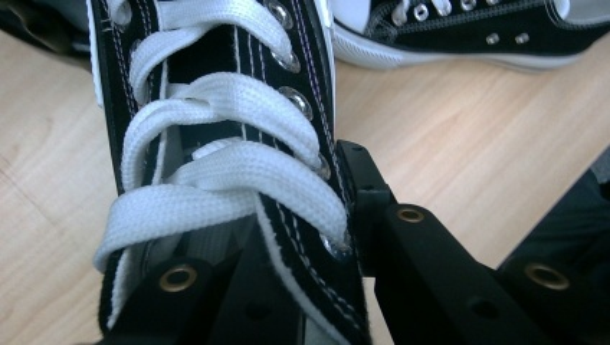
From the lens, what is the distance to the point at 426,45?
24.2 cm

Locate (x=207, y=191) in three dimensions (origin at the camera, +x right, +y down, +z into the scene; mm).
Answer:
(-24, 5, 77)

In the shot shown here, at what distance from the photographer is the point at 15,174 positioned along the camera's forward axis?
24.7 cm

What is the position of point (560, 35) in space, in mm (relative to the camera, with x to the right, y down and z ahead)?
(193, -104, 235)

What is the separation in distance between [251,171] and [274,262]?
0.069 ft

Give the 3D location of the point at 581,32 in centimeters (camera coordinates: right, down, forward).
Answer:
(20.8, -10.6, 23.4)

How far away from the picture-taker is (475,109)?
282 mm

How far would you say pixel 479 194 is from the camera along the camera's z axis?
0.277m

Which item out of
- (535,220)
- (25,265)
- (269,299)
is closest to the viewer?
(269,299)

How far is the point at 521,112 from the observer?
286 millimetres

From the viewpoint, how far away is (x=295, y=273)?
0.208ft

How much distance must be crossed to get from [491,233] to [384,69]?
0.174m

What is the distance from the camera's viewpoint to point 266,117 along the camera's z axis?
0.077 meters

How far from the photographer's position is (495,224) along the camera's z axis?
0.276m

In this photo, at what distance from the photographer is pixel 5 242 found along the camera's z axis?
243mm

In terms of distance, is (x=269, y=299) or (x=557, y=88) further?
(x=557, y=88)

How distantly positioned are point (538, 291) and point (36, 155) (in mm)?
324

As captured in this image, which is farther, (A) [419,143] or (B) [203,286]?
(A) [419,143]

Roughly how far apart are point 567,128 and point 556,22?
112 millimetres

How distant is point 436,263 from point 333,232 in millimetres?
23

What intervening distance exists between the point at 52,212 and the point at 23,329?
0.301 feet

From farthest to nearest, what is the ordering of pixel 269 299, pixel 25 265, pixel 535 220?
pixel 535 220, pixel 25 265, pixel 269 299
